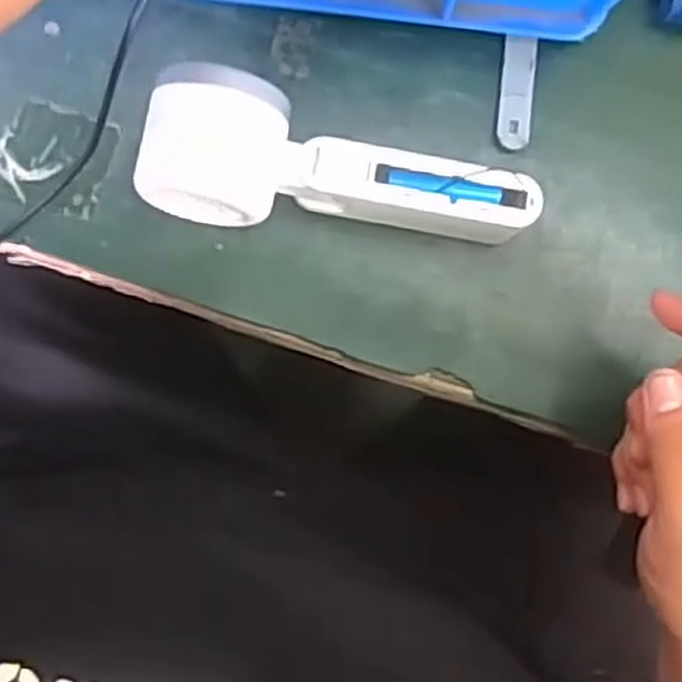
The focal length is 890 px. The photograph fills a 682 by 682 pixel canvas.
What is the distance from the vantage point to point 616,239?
419 millimetres

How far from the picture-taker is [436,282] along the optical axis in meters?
0.407

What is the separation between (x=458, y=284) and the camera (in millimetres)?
408

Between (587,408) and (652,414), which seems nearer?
(652,414)

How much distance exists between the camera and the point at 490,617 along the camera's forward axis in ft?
1.635

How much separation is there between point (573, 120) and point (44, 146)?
0.249m

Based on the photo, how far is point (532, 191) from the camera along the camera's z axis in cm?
37.6

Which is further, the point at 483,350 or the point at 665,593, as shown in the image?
the point at 483,350

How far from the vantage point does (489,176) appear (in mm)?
376

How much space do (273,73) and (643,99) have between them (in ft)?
0.591

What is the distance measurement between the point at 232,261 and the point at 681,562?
0.727 ft

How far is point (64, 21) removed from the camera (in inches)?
16.16

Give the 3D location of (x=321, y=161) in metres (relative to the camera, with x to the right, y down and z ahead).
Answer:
(-0.008, -0.074, 0.366)

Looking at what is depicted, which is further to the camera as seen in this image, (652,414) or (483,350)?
(483,350)

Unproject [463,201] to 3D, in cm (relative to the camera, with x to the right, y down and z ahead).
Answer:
(5.1, -5.9, 37.1)

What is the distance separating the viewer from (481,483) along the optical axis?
0.513 metres

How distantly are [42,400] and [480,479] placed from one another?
0.260 metres

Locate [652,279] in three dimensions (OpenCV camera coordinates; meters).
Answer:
(0.145, -0.029, 0.415)

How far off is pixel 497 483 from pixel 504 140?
200mm

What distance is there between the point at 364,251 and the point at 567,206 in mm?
100

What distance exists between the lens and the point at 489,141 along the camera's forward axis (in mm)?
414
